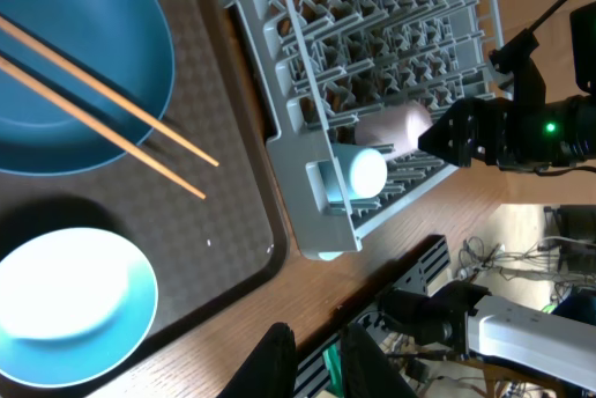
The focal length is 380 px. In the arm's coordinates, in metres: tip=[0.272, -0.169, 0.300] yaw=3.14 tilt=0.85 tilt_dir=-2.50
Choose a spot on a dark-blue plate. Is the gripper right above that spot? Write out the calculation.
Dark-blue plate: pixel (8, 132)
Going straight down, the gripper lands at: (78, 250)
Gap right in the image ≈ -0.046 m
Gap up in the image ≈ 0.094 m
Image right, in the arm's axes = (cos(yaw), sin(yaw)) = (cos(3.14), sin(3.14)) = (-1.000, 0.002)
Image up, in the arm's axes = (-sin(yaw), cos(yaw)) = (-0.002, -1.000)
Move = gap right * image right + gap up * image up = -0.046 * (-1.000, 0.002) + 0.094 * (-0.002, -1.000) = (0.046, -0.094) m
Target = tip + move = (0.272, -0.169) + (0.046, -0.094) = (0.318, -0.263) m
Distance to move = sqrt(0.046^2 + (-0.094)^2) = 0.105 m
Lined up (within 0.02 m)? 0.105 >= 0.02, so no
